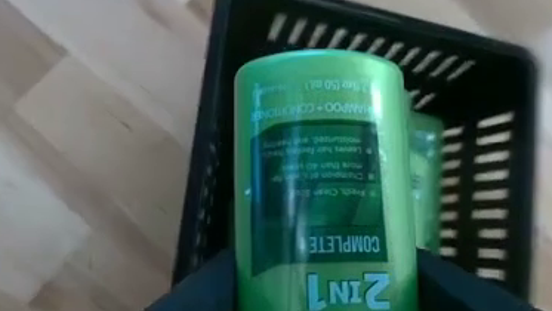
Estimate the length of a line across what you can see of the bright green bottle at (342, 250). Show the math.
True size ≈ 3.4 cm
Endpoints: (236, 250), (413, 250)
Size in the image = 413 - 236 = 177 px
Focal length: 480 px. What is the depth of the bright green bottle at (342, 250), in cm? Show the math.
Distance = focal length * true size / size in the image = 480 * 3.4 / 177 = 9.2 cm
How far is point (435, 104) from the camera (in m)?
0.185
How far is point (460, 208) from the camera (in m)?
0.180
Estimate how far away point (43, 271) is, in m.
0.168
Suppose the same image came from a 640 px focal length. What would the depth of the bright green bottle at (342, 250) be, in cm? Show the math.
Distance = focal length * true size / size in the image = 640 * 3.4 / 177 = 12.3 cm
